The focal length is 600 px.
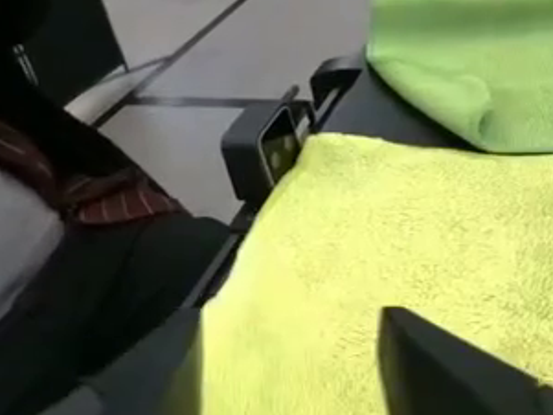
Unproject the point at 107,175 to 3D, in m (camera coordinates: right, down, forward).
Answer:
(-0.245, -0.046, 0.842)

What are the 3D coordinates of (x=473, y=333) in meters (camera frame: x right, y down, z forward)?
(0.082, 0.053, 0.255)

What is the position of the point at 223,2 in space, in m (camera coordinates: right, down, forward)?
(-0.275, -1.030, 3.007)

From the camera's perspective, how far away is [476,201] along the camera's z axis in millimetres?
318

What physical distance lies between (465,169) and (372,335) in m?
0.12

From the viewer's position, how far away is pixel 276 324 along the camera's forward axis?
0.918 feet

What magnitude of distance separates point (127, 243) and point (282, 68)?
175.8cm

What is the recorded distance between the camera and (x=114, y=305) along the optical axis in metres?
0.65

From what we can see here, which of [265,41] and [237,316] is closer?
[237,316]

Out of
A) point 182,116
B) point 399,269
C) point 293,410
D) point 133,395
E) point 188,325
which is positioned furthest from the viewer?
point 182,116

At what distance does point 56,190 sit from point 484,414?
76.5 cm

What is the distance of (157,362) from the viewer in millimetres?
79

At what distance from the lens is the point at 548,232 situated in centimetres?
29.2

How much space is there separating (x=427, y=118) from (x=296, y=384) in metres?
0.21

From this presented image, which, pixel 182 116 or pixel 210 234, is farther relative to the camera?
pixel 182 116

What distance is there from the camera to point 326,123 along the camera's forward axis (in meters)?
0.42

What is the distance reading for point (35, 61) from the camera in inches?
92.91

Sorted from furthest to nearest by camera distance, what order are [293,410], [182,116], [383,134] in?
[182,116]
[383,134]
[293,410]

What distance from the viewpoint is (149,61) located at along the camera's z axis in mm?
2702

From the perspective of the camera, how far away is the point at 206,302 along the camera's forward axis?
1.016 ft

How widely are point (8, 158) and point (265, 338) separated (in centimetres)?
55.3

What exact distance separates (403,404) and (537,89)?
0.34 m

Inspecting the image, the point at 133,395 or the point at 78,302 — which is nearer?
the point at 133,395
